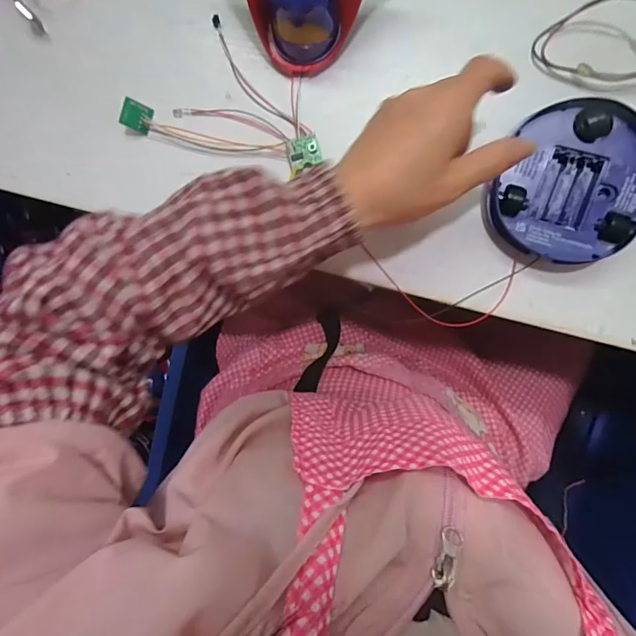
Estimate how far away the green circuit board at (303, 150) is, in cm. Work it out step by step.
Edges: (299, 136), (308, 168)
Actual size ~ 2.6 cm
Apparent size = sqrt((308 - 299)**2 + (168 - 136)**2) = 33 px
Focal length ~ 430 px
Distance = focal length * actual size / apparent size = 430 * 2.6 / 33 = 33.9 cm
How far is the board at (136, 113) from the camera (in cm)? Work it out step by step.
Edges: (120, 110), (151, 124)
Actual size ~ 2.8 cm
Apparent size = sqrt((151 - 120)**2 + (124 - 110)**2) = 34 px
Distance = focal length * actual size / apparent size = 430 * 2.8 / 34 = 35.4 cm
